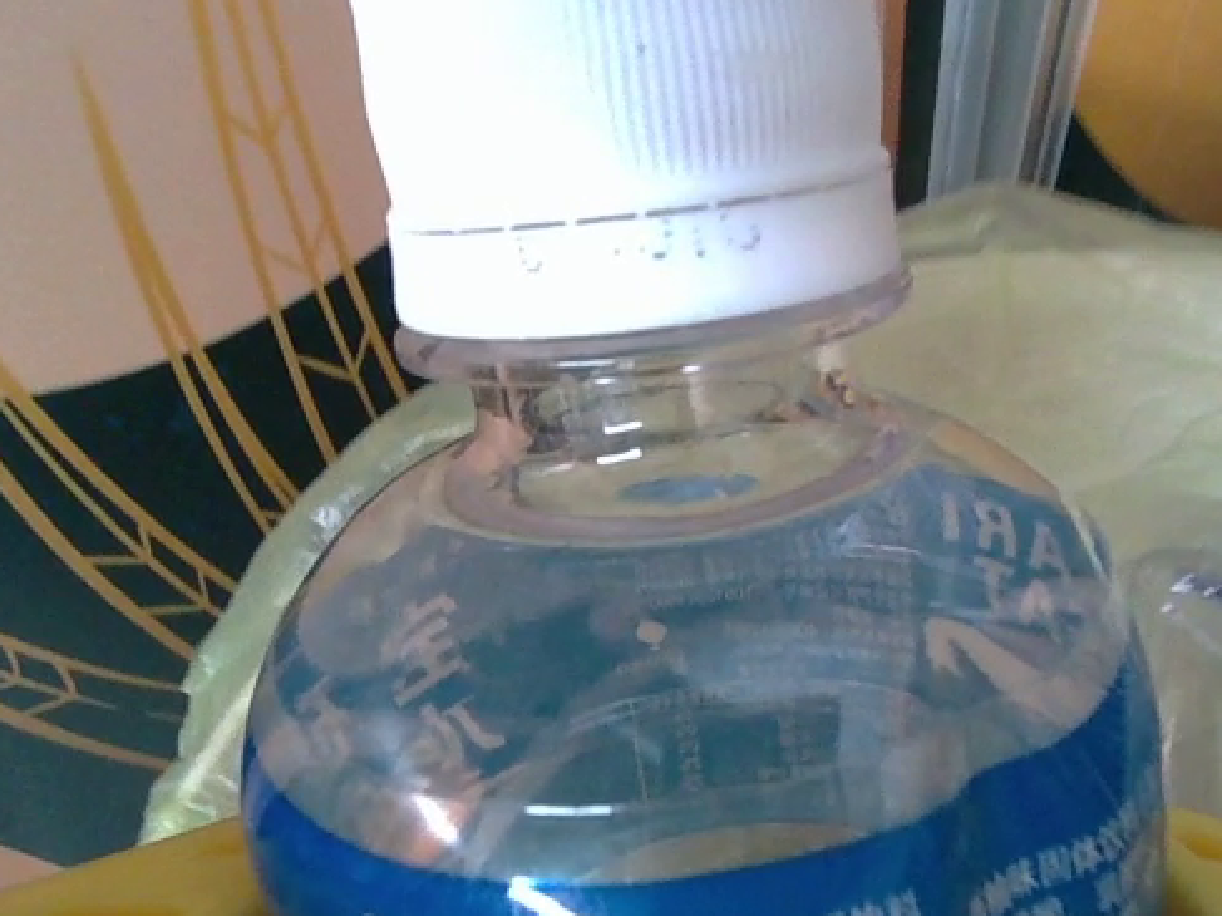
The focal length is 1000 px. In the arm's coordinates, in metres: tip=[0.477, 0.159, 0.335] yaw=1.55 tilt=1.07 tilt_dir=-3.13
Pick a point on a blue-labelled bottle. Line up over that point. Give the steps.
Blue-labelled bottle: at (701, 734)
Spot straight below the gripper: (730, 843)
Offset right in the image: about 0.000 m
Offset up in the image: about -0.005 m, after correcting for the viewing angle (in raw pixels, the point is above the landing spot)
Image right, in the arm's axes = (cos(yaw), sin(yaw)) = (cos(1.55), sin(1.55)) = (0.021, 1.000)
Image up, in the arm's axes = (-sin(yaw), cos(yaw)) = (-1.000, 0.021)
Move = offset right * image right + offset up * image up = 0.000 * (0.021, 1.000) + (-0.005) * (-1.000, 0.021) = (0.005, 0.000) m
Goal = tip + move = (0.477, 0.159) + (0.005, 0.000) = (0.482, 0.159) m
Length of the move = sqrt(0.005^2 + 0.000^2) = 0.005 m
Lined up before the move (within 0.02 m)? 0.005 < 0.02, so yes
